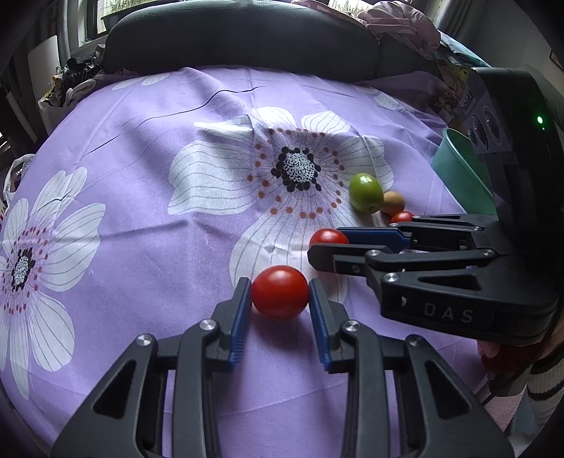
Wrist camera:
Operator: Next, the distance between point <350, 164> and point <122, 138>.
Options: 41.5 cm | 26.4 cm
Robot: 26.4 cm
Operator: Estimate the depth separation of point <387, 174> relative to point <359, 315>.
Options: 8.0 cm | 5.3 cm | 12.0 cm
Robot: 8.0 cm
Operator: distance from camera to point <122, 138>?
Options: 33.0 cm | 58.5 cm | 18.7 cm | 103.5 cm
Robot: 18.7 cm
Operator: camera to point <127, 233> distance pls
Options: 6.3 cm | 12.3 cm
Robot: 12.3 cm
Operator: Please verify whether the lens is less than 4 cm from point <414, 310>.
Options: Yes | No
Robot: No
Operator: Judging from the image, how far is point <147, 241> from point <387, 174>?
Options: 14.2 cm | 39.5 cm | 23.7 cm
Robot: 23.7 cm
